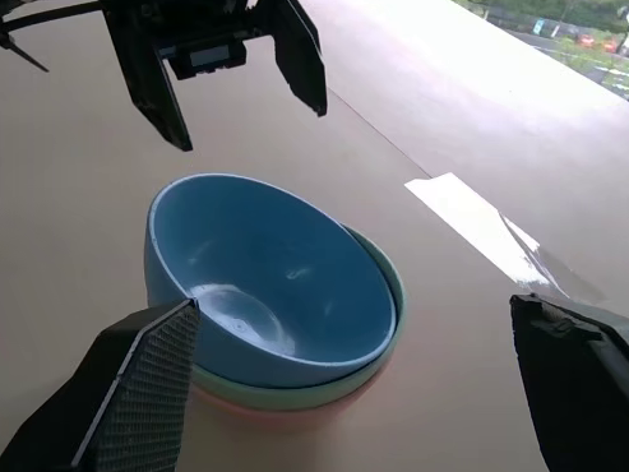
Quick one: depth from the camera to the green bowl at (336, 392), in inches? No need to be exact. 9 in
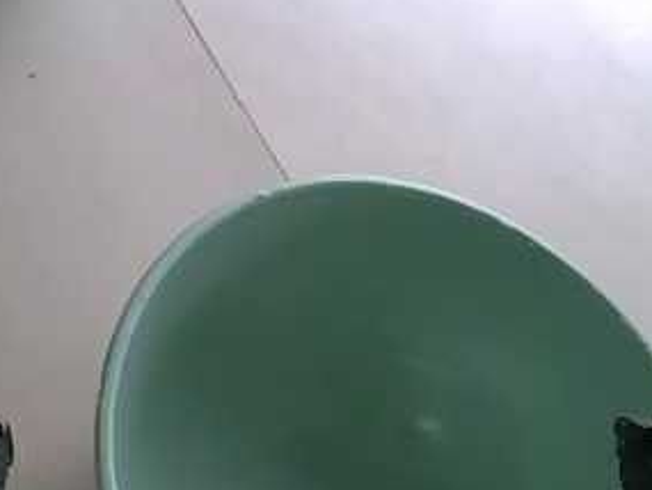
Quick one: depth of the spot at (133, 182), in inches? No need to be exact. 10 in
